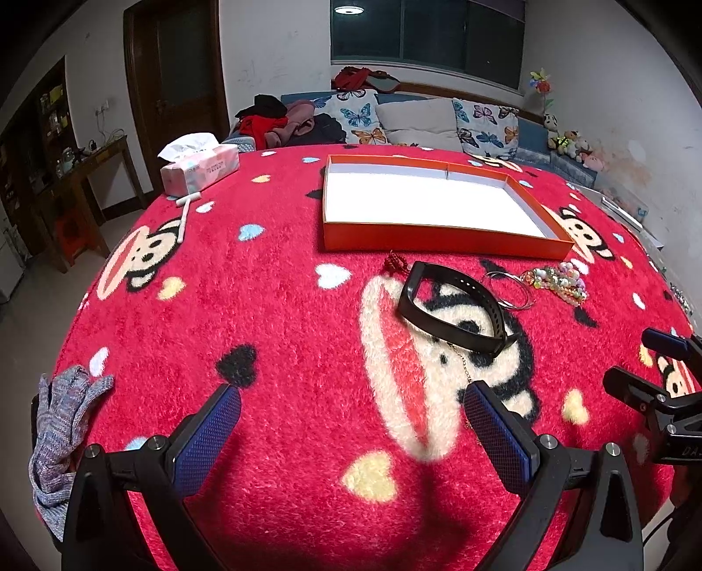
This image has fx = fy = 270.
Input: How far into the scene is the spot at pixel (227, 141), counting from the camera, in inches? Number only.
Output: 43
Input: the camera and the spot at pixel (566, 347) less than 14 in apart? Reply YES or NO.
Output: YES
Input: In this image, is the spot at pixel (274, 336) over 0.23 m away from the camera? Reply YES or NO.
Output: NO
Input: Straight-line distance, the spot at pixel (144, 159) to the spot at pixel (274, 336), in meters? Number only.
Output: 2.59
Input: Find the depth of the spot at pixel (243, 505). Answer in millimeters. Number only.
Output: 109
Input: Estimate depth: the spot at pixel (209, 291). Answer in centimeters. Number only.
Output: 21
